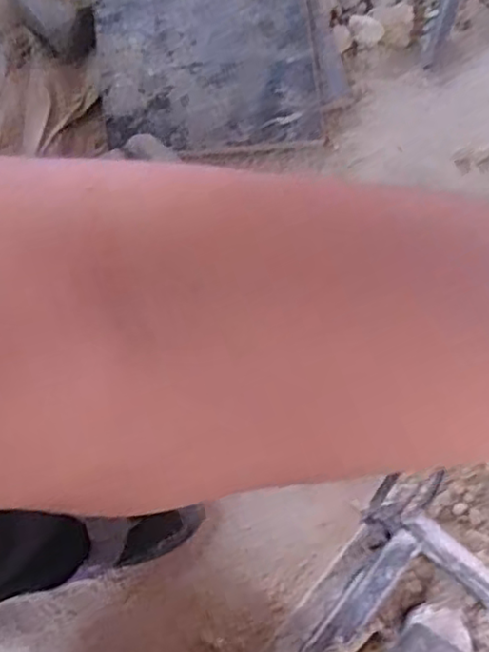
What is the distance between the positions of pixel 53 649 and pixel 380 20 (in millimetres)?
792

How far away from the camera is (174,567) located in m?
0.564

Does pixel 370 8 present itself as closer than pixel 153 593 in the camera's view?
No

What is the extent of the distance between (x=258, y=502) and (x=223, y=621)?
0.105m

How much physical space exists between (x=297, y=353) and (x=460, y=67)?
0.777 m

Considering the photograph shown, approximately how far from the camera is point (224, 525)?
1.899 feet

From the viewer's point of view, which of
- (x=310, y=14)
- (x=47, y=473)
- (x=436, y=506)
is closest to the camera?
(x=47, y=473)

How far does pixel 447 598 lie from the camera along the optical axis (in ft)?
1.571

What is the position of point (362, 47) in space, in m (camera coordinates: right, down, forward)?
(0.146, -0.349, 0.791)

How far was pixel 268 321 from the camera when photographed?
13.2 cm

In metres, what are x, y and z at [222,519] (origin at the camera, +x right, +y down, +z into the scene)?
(-0.022, 0.176, 0.579)

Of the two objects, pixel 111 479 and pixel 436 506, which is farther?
pixel 436 506

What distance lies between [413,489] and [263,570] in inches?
5.95

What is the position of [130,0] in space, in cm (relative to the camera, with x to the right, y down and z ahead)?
(-14.0, -39.9, 74.8)

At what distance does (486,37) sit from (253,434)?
33.27 inches

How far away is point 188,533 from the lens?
55.7 centimetres

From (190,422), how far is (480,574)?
0.416m

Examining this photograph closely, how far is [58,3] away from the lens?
0.766 m

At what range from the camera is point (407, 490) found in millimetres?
548

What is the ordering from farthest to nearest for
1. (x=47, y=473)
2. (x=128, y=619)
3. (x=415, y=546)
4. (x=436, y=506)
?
(x=436, y=506), (x=128, y=619), (x=415, y=546), (x=47, y=473)

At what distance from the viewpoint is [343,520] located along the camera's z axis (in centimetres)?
59.3

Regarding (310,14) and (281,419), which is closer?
(281,419)

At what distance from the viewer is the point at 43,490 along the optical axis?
127 millimetres
